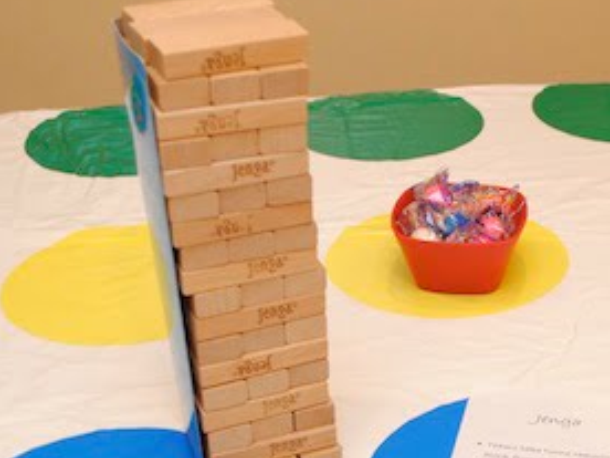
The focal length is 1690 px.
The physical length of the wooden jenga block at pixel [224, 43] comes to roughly 78 millimeters.
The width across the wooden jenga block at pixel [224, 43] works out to 29 millimeters.
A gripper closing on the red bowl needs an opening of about 72 millimeters.
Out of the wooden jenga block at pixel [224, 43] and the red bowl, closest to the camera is the wooden jenga block.
